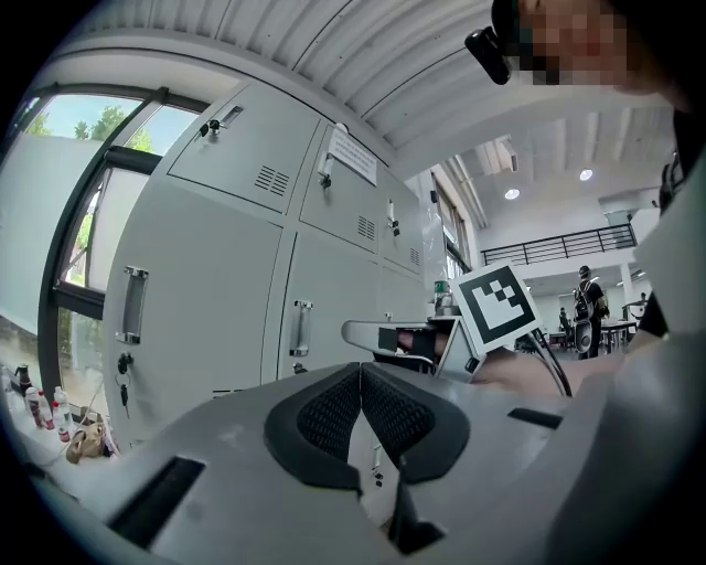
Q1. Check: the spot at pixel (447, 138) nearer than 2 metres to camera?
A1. yes

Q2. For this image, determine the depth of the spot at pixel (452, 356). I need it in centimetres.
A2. 10.9 centimetres

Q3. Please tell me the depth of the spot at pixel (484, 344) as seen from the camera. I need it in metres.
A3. 0.101 metres

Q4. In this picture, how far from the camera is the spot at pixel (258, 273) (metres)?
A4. 0.280 metres

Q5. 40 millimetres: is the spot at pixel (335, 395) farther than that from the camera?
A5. yes

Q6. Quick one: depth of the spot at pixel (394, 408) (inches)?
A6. 2.7 inches

